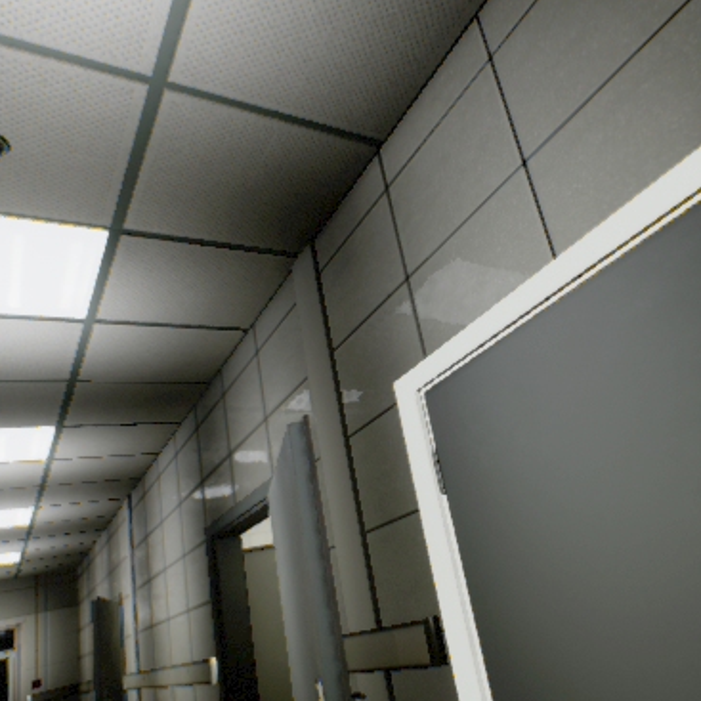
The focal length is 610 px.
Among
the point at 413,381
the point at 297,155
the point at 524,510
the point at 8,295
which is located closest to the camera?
the point at 524,510

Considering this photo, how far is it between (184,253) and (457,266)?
176cm

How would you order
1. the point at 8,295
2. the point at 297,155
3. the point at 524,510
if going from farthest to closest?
the point at 8,295 → the point at 297,155 → the point at 524,510

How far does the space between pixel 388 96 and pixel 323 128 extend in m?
0.34

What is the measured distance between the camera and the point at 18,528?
29.5 feet

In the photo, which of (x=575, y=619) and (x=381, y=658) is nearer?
(x=575, y=619)

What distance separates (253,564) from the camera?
17.5 feet

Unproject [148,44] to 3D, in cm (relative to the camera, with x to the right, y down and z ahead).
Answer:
(-69, -108, 235)

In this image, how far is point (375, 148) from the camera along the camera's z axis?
2964 millimetres

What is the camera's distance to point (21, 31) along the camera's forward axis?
7.42 ft

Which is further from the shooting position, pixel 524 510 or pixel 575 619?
pixel 524 510

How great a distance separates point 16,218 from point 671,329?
2925 mm

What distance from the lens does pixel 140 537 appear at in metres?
7.84

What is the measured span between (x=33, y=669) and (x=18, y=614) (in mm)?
1059

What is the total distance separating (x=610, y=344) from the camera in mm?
1713

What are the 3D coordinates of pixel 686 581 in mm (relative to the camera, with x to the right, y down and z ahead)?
(881, 607, 1461)

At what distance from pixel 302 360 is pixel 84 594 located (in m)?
10.6

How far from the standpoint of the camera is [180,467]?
624cm

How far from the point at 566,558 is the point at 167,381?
3.96 m

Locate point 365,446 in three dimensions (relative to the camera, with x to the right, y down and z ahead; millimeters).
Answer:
(97, 474, 3030)

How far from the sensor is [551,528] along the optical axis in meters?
1.90

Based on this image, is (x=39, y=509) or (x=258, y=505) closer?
(x=258, y=505)

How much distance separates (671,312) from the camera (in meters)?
1.53
